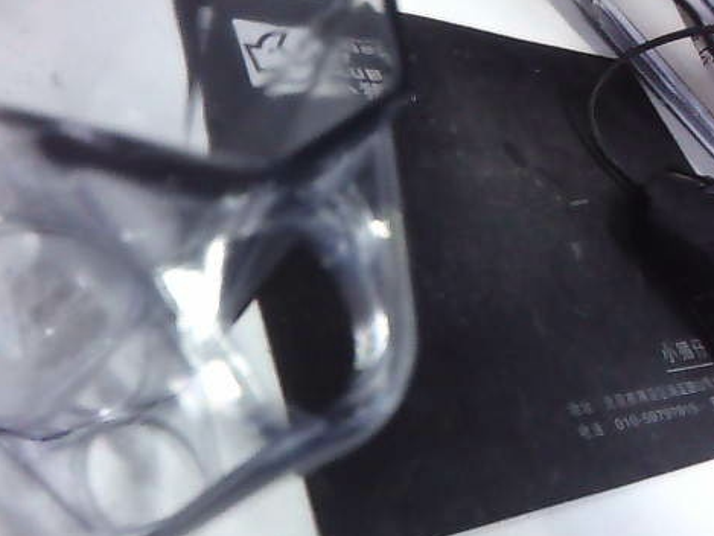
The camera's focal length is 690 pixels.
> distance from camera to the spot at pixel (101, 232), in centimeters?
18.0 centimeters
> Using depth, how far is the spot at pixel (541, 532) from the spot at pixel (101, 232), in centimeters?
14.3 centimeters
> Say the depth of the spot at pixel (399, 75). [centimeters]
27.6 centimeters
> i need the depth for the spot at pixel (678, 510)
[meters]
0.215 meters
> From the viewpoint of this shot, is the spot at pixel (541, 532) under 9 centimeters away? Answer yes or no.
no
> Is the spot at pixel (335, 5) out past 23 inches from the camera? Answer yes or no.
no
